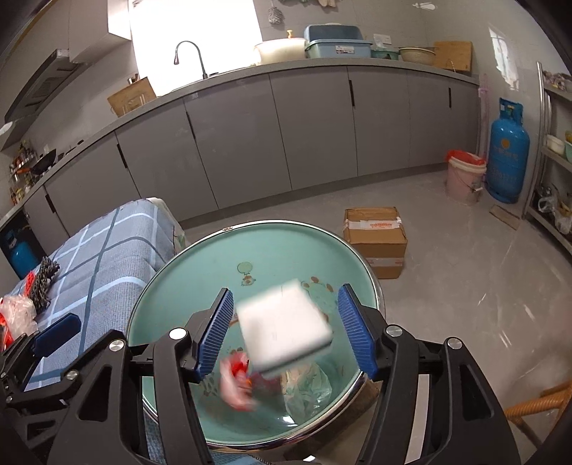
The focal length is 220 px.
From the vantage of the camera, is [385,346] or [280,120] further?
[280,120]

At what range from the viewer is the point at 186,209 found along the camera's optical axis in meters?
1.166

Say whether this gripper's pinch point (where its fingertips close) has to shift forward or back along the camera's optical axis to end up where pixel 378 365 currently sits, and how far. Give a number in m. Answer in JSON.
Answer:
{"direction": "back", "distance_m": 0.070}

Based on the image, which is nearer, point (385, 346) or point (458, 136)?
point (385, 346)

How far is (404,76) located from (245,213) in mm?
1265

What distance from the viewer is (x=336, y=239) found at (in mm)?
195

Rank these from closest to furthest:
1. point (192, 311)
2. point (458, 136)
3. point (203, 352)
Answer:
1. point (203, 352)
2. point (192, 311)
3. point (458, 136)

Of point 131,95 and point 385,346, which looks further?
point 131,95

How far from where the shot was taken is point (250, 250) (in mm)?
259

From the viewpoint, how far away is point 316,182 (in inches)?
47.69

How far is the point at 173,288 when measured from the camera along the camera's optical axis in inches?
8.36

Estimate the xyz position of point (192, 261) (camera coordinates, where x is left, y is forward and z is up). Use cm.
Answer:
(10.2, 23.2, -2.9)

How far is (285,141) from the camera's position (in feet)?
3.446

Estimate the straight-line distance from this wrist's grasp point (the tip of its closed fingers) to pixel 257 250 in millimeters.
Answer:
134

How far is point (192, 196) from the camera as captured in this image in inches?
44.37

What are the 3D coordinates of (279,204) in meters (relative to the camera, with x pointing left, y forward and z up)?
(0.020, 1.268, 0.176)

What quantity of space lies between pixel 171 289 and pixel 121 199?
1.200 meters

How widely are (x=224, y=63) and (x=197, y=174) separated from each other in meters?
0.881

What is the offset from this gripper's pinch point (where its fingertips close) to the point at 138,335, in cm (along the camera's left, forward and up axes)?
(13.0, 2.2, -5.3)

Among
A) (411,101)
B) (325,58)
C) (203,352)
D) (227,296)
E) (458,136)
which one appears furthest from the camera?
(458,136)

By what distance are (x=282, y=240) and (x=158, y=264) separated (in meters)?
0.191

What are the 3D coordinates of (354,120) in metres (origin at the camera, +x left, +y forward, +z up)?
(-0.381, 1.025, 0.612)

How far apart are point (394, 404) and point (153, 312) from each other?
0.705 feet

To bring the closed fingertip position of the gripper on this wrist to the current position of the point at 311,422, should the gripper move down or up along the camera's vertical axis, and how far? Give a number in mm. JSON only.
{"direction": "down", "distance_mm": 56}

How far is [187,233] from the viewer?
1.202m

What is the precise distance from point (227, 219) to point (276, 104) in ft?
2.252

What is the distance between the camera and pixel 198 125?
922 mm
